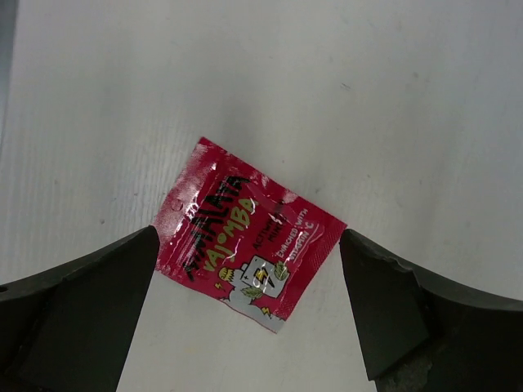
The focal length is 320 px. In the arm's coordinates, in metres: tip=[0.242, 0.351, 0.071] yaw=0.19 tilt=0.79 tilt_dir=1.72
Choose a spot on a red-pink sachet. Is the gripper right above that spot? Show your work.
Red-pink sachet: at (249, 249)
Going straight down, the gripper lands at: (248, 219)
Gap right in the image ≈ 0.002 m
Gap up in the image ≈ -0.019 m
Image right, in the arm's axes = (cos(yaw), sin(yaw)) = (cos(0.19), sin(0.19)) = (0.982, 0.189)
Image up, in the arm's axes = (-sin(yaw), cos(yaw)) = (-0.189, 0.982)
Move = gap right × image right + gap up × image up = 0.002 × (0.982, 0.189) + (-0.019) × (-0.189, 0.982) = (0.006, -0.018) m
Goal = tip + move = (0.242, 0.351) + (0.006, -0.018) = (0.248, 0.333) m
Length of the move = √(0.006² + (-0.018)²) = 0.019 m
Lined up (within 0.02 m)? 0.019 < 0.02, so yes
